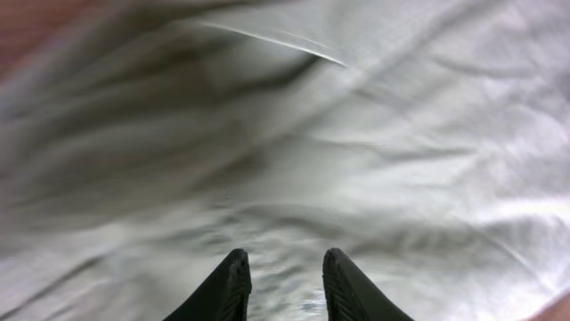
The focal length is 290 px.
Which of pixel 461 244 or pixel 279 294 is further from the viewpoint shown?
pixel 461 244

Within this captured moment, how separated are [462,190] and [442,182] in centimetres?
1.8

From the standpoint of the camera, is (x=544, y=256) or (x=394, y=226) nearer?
(x=394, y=226)

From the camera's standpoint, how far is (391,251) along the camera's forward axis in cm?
18.6

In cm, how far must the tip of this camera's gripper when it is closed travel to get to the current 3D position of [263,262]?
7.7

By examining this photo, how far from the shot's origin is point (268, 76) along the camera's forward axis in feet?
0.55

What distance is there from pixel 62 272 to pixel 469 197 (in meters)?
0.25

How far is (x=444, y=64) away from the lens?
0.642ft

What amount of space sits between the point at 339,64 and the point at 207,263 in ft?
0.46

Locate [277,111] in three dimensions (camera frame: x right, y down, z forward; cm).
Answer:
(-0.5, -2.8, 16.9)

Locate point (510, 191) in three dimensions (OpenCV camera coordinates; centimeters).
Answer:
(16.3, 2.2, 20.9)

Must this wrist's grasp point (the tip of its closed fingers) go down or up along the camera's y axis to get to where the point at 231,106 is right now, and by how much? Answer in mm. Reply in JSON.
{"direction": "up", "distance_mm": 64}

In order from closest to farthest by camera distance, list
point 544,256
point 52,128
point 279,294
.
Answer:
1. point 52,128
2. point 279,294
3. point 544,256

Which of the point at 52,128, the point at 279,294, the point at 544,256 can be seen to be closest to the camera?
the point at 52,128

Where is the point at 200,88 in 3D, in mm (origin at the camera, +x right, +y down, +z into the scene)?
(-47, -40, 159)

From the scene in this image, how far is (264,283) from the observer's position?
0.17 meters

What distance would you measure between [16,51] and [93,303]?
0.13 meters

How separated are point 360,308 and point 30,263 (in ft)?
0.54

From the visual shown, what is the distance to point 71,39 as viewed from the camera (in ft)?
0.48

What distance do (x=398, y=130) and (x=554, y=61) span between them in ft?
0.48

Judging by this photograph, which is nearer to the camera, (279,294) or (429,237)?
(279,294)

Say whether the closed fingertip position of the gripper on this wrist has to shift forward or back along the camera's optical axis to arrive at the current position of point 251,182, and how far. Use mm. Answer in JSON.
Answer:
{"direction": "forward", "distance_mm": 70}

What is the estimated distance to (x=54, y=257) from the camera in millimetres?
143

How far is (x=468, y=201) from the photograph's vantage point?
0.655 feet

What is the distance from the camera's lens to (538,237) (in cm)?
21.4

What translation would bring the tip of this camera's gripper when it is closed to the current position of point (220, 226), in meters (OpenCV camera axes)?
(-0.036, 0.003, 0.066)

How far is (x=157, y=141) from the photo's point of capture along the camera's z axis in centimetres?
15.4
